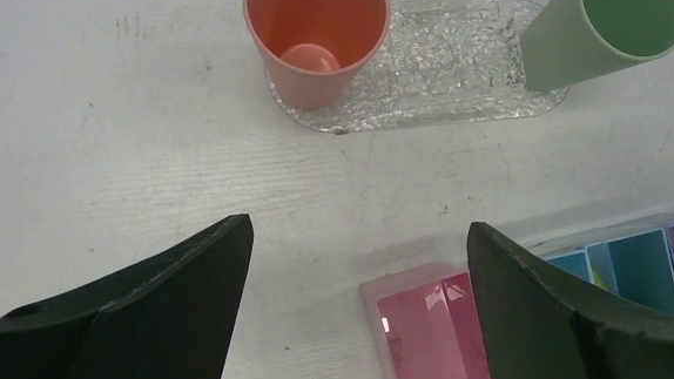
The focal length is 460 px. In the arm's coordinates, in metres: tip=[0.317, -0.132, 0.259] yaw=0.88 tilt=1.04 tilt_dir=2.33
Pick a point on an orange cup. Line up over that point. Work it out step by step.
Orange cup: at (317, 12)
Where the gripper would land: (311, 237)
Gap right in the image: about -0.005 m
Gap up in the image: about 0.169 m
Image right, in the arm's axes = (cos(yaw), sin(yaw)) = (cos(0.88), sin(0.88)) = (0.637, 0.771)
Image up, in the arm's axes = (-sin(yaw), cos(yaw)) = (-0.771, 0.637)
Move = gap right * image right + gap up * image up = -0.005 * (0.637, 0.771) + 0.169 * (-0.771, 0.637) = (-0.133, 0.104) m
New position = tip + move = (0.317, -0.132) + (-0.133, 0.104) = (0.184, -0.028) m
Distance to move = sqrt((-0.133)^2 + 0.104^2) = 0.169 m
Lined up already (within 0.02 m)? 0.169 >= 0.02, so no
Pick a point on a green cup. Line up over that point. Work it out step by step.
Green cup: at (617, 18)
Where the gripper would land: (311, 237)
Gap right in the image: about 0.235 m
Gap up in the image: about 0.179 m
Image right, in the arm's axes = (cos(yaw), sin(yaw)) = (cos(0.88), sin(0.88)) = (0.637, 0.771)
Image up, in the arm's axes = (-sin(yaw), cos(yaw)) = (-0.771, 0.637)
Move = gap right * image right + gap up * image up = 0.235 * (0.637, 0.771) + 0.179 * (-0.771, 0.637) = (0.012, 0.295) m
New position = tip + move = (0.317, -0.132) + (0.012, 0.295) = (0.329, 0.163) m
Distance to move = sqrt(0.012^2 + 0.295^2) = 0.295 m
Lined up already (within 0.02 m)? 0.295 >= 0.02, so no
